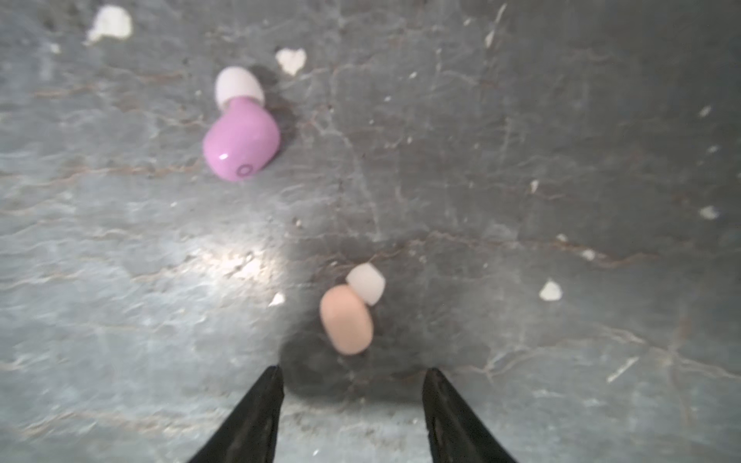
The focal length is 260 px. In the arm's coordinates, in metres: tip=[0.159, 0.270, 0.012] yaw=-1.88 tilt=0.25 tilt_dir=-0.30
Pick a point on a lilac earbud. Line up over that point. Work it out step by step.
Lilac earbud: pixel (243, 139)
Going straight down, the gripper lands at: (358, 372)
Error right in the picture ≈ -0.030 m
Error up in the picture ≈ 0.077 m
Picture right, in the arm's axes = (cos(yaw), sin(yaw)) = (cos(-1.88), sin(-1.88)) = (-0.304, -0.953)
Picture up, in the arm's axes = (-sin(yaw), cos(yaw)) = (0.953, -0.304)
Move = error right × picture right + error up × picture up = -0.030 × (-0.304, -0.953) + 0.077 × (0.953, -0.304) = (0.083, 0.005) m
Target = tip + move = (0.159, 0.270) + (0.083, 0.005) = (0.242, 0.275) m
Distance to move = √(0.083² + 0.005²) = 0.083 m
Lined up before the move (within 0.02 m)? 0.083 ≥ 0.02, so no
